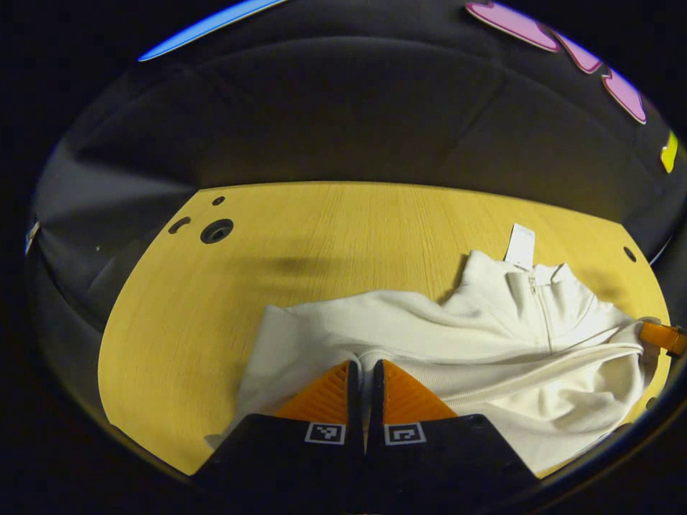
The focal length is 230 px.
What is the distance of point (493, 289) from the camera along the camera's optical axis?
0.20 meters

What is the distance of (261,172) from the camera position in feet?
1.11

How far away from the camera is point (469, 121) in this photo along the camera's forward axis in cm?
20.8

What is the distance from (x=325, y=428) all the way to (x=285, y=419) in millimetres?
16

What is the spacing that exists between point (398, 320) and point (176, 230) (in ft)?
1.23

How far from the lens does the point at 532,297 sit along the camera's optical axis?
0.19 m

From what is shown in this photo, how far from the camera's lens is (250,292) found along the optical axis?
223mm

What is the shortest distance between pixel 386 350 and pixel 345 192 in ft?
0.85

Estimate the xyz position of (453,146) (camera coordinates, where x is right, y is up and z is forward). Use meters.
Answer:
(0.146, 0.174, 0.254)

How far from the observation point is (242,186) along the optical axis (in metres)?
0.38

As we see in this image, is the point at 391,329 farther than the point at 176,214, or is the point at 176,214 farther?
the point at 176,214

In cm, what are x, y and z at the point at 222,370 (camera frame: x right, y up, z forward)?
(-11.6, -11.7, 16.9)

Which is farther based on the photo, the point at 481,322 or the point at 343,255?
the point at 343,255

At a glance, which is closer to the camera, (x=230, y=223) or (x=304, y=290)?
(x=304, y=290)

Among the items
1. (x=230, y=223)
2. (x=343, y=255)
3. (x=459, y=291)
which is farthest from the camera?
(x=230, y=223)

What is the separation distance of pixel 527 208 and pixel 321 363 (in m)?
0.41

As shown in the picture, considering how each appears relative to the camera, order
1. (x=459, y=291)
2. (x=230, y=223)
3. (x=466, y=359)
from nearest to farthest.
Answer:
(x=466, y=359) → (x=459, y=291) → (x=230, y=223)

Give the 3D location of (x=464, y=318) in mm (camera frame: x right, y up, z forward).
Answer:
(106, -62, 177)

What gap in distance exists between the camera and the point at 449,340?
17.0 centimetres

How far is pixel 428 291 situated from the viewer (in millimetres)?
212

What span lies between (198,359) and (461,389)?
0.793 ft

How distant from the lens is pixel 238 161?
315mm

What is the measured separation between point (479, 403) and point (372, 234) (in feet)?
0.75
